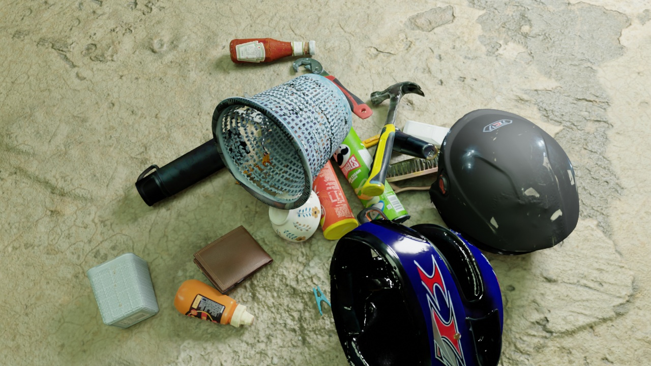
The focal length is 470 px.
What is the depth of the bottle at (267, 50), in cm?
113.2
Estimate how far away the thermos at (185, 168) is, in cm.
100.6
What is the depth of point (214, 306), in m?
0.841
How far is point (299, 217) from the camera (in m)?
0.883
